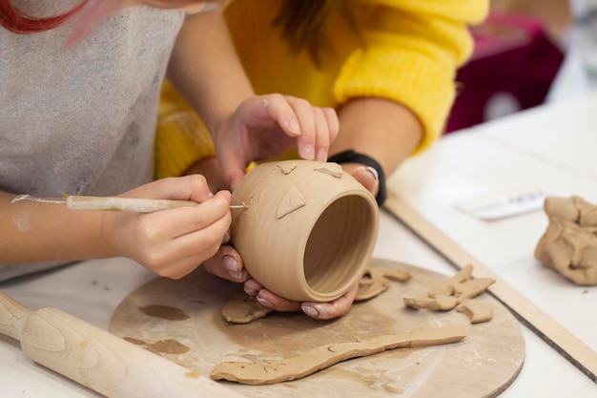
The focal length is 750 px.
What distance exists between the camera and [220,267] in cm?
82

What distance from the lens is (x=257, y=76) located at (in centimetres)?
124

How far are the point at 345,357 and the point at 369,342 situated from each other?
3 cm

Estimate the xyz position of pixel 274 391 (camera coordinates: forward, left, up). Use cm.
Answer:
(66, 2, -17)

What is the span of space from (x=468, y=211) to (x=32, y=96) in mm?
617

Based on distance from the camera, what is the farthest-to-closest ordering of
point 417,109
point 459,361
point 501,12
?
point 501,12 > point 417,109 > point 459,361

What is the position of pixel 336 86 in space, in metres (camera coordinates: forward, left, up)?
(1.15, -0.06, 0.17)

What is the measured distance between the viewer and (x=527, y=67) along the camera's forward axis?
2.11 metres

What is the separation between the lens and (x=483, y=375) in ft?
2.28

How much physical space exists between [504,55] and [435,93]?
1016 millimetres

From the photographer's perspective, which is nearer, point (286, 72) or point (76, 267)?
point (76, 267)

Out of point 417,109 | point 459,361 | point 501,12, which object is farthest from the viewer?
point 501,12

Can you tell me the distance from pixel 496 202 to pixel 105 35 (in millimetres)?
608

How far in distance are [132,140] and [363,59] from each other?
387 mm

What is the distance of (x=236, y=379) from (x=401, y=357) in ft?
0.54

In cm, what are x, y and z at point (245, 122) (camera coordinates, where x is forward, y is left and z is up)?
(89, 6, 9)

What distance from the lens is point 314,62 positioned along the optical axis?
4.01ft

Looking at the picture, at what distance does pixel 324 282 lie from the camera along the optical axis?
0.81 metres

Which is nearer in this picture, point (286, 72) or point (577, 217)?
point (577, 217)

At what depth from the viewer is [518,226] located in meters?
1.04

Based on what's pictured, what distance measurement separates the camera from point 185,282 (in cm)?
87

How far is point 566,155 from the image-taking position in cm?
127

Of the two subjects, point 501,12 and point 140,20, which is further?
point 501,12
